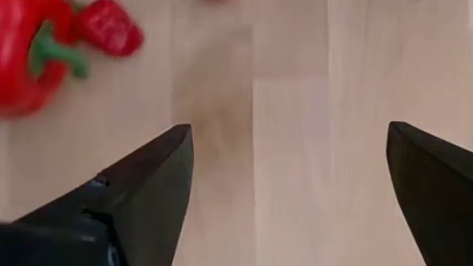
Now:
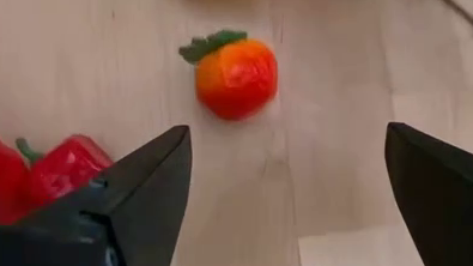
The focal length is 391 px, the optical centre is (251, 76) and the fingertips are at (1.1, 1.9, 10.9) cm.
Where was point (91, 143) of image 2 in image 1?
[118, 1]
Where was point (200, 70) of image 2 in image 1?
out of view
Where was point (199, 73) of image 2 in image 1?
out of view
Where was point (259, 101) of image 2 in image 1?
out of view
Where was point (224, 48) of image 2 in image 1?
out of view
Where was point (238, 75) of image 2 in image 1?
out of view
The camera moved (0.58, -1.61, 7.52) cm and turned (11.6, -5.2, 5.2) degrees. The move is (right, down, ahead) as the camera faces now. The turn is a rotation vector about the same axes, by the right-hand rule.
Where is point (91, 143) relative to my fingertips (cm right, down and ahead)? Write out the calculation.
Match in image 1: (118, 1)
Lens distortion: small
With the camera's turn undone = (118, 1) rotated by (-11.6, 5.2, -5.2) degrees = (156, 92)
Shift in x = 156 - 91 = 65 px
Pixels from centre = 156 - 251 = -95 px
Depth = (focal length × move right - pixels from centre × move ahead) / shift = (391 × 0.58 - (-95) × 7.52) / 65 = (226.78 - (-714.4)) / 65 = 941.18 / 65 = 14.5 cm
Right of the camera = (x - centre x) × depth / focal length = (91 - 251) × 14.5 / 391 = -5.9 cm
Down from the camera = (y - centre y) × depth / focal length = (143 - 76) × 14.5 / 391 = 2.5 cm
From the fingertips = (right, down, depth) - fingertips = (-5.9, 2.5, 14.5) - (1.1, 1.9, 10.9) = (-7.0, 0.6, 3.6) cm
Between the fingers? no
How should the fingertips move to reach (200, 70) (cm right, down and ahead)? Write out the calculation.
Match in image 1: out of view, so can't triangulate
Depth by eye ≈ 14.8 cm
Right of the camera = (x - centre x) × depth / focal length = (200 - 251) × 14.8 / 391 = -1.9 cm
Down from the camera = (y - centre y) × depth / focal length = (70 - 76) × 14.8 / 391 = -0.2 cm
From the fingertips = (right, down, depth) - fingertips = (-1.9, -0.2, 14.8) - (1.1, 1.9, 10.9) = (-3.0, -2.1, 3.9) cm
Between the fingers? no
